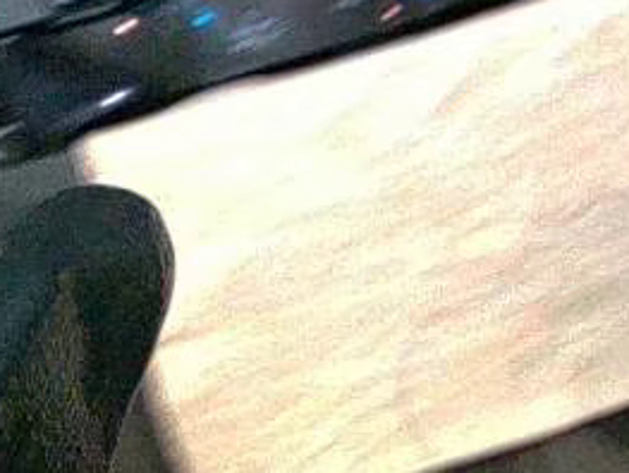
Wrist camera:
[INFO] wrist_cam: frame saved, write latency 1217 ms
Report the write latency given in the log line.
1217 ms

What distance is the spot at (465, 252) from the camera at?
About 41.6 centimeters

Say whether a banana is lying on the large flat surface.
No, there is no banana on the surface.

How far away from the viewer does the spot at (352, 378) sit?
About 41.8 centimeters

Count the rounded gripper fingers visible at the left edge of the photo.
One finger

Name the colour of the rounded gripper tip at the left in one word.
Black

